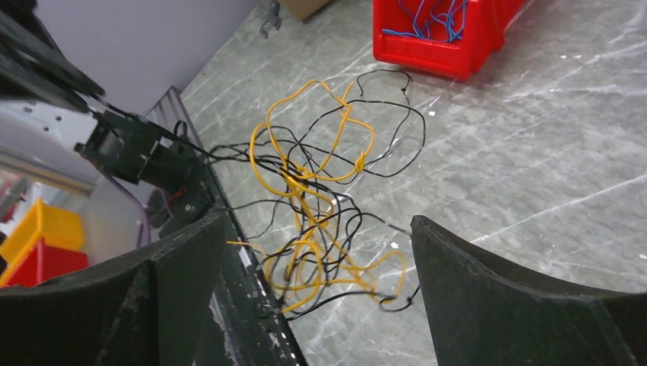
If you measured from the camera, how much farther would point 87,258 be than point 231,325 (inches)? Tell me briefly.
The camera's distance to point 87,258 is greater than its distance to point 231,325 by 10.0 in.
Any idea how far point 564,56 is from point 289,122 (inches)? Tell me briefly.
The 3D distance between point 564,56 and point 289,122 comes to 12.5 in.
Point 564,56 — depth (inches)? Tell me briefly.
The camera sees point 564,56 at a depth of 11.5 in.
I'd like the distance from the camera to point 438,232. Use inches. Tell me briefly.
Point 438,232 sits 4.7 in from the camera.
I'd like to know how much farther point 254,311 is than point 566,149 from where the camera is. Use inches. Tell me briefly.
Point 254,311 sits deeper in the scene than point 566,149, by 3.9 in.
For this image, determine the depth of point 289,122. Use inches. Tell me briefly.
From the viewpoint of this photo, point 289,122 is 18.3 in away.
